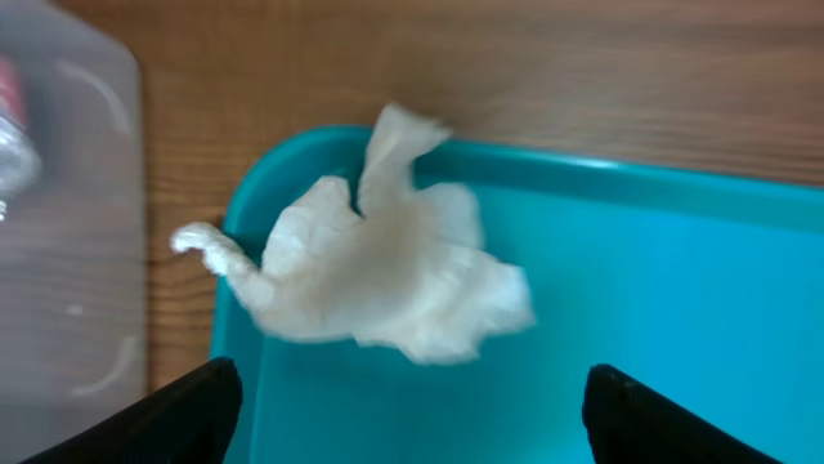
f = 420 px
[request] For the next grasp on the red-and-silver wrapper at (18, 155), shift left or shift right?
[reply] Left
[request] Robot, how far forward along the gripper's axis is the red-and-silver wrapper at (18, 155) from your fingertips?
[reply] About 11.1 centimetres
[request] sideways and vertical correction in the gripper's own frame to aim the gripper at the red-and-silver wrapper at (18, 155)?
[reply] Left by 17.6 centimetres, up by 2.2 centimetres
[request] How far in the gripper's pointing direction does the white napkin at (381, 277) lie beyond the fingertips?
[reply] About 4.9 centimetres
